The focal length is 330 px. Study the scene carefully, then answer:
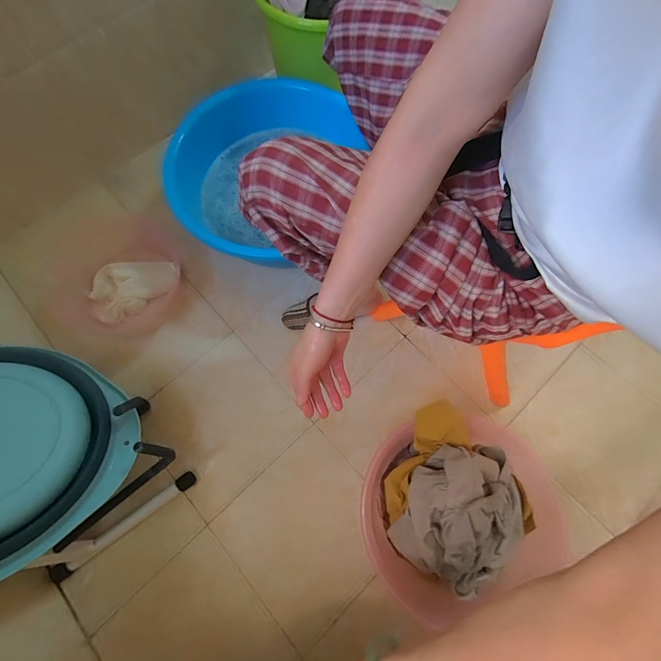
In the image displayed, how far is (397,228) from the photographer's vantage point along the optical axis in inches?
13.41

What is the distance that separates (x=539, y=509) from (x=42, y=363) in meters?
0.993

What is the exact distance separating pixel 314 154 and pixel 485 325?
320 mm

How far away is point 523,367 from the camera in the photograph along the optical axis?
0.793 m

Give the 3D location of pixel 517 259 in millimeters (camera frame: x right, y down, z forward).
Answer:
(223, -85, 398)

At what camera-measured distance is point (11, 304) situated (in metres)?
0.794

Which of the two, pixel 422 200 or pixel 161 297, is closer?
pixel 422 200

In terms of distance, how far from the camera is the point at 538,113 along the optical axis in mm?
213

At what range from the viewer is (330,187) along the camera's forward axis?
1.268 feet

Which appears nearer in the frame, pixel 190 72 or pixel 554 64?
pixel 554 64

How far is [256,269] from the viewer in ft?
2.864

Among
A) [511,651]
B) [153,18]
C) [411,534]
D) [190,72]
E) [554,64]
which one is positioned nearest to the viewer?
[554,64]

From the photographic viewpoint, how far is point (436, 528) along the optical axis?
1.761ft

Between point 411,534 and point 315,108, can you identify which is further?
point 315,108

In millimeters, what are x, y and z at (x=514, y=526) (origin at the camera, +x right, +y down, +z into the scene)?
(331, 352, 599)

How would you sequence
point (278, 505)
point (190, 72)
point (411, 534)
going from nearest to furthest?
point (411, 534)
point (278, 505)
point (190, 72)

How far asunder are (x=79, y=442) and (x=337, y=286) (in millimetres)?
510

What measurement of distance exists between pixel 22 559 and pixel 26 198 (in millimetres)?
829

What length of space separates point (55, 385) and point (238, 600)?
0.527 m

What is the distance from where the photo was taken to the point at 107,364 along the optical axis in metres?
0.780

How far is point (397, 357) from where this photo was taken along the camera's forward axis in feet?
2.629

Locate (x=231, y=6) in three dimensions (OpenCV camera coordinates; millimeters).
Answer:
(-251, -826, 849)

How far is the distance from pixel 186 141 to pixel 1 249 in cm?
53.6
